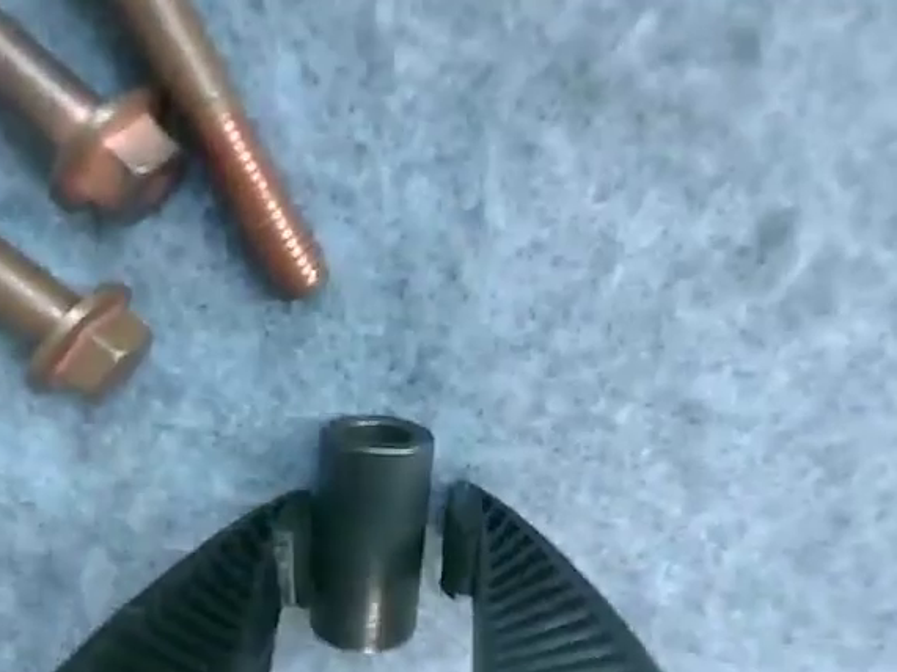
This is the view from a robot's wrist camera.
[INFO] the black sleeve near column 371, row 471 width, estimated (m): 0.02
